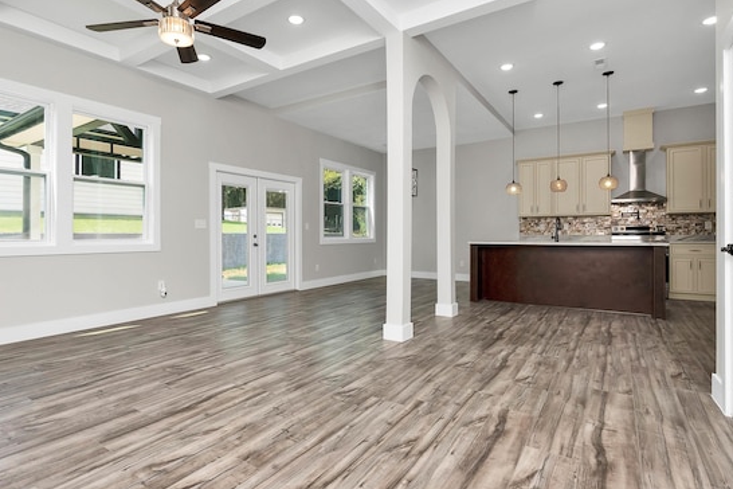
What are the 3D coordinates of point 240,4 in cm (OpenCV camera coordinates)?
(-109, -208, 335)

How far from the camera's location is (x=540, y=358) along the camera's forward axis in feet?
11.4

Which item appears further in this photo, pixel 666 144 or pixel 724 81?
pixel 666 144

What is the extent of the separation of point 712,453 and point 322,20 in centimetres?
429

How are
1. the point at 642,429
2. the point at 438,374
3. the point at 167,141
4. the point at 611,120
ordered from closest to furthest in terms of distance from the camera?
the point at 642,429 < the point at 438,374 < the point at 167,141 < the point at 611,120

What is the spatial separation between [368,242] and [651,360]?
6456 millimetres

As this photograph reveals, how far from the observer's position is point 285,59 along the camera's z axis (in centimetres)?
477

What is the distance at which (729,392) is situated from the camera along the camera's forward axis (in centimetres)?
243

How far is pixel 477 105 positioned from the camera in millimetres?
6408

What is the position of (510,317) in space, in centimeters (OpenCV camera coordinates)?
(176, 89, 510)

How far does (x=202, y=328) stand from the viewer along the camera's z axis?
14.4 feet

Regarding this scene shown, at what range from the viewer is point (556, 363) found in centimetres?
335

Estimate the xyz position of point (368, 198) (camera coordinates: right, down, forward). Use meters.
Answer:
(0.03, -1.12, 9.61)

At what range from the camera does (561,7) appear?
3.77 metres

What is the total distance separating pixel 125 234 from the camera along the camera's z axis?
478 cm

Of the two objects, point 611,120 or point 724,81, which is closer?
point 724,81

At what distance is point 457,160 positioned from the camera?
9.13 metres

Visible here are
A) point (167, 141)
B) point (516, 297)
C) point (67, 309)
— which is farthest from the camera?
point (516, 297)

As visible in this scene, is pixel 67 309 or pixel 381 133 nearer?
pixel 67 309

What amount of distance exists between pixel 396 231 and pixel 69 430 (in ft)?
9.44

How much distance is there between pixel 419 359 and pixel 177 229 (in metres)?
3.70

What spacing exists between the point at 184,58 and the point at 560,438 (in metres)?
3.71

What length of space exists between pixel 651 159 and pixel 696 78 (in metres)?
1.78
